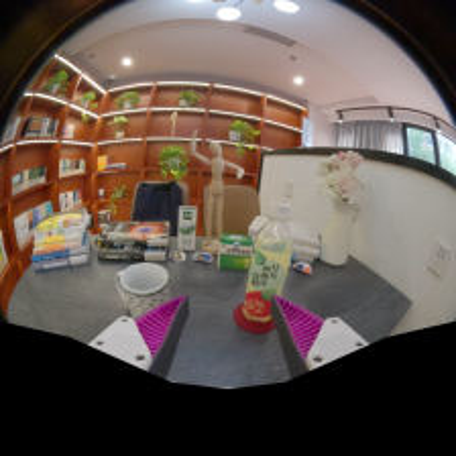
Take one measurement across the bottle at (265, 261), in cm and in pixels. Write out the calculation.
Actual size ~ 5.0 cm
Edge pixels: (253, 258), (287, 266)
Size in pixels = sqrt((287 - 253)**2 + (266 - 258)**2) = 35 px
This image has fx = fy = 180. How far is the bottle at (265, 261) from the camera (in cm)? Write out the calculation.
Depth = focal length * actual size / size in pixels = 180 * 5.0 / 35 = 25.7 cm
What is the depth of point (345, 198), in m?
0.44
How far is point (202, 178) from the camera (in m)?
2.43
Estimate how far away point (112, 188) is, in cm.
221.6
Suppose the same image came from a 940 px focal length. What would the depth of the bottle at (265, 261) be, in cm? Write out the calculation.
Depth = focal length * actual size / size in pixels = 940 * 5.0 / 35 = 134.3 cm
